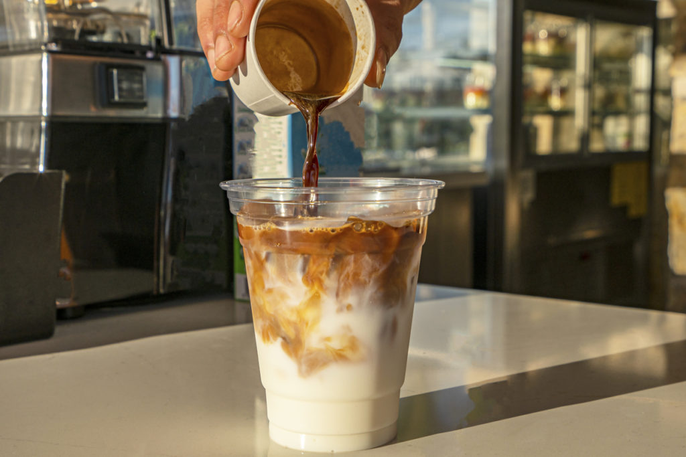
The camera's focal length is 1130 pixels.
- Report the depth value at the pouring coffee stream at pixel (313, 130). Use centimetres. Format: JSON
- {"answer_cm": 55.2}
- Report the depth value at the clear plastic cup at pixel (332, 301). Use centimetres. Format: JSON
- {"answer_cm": 46.7}
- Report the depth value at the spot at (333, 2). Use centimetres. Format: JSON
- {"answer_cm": 55.2}
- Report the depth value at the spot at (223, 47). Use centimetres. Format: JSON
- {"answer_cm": 52.1}
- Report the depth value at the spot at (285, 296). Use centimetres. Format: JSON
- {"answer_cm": 47.4}
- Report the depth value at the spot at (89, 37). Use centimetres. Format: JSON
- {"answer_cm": 69.5}
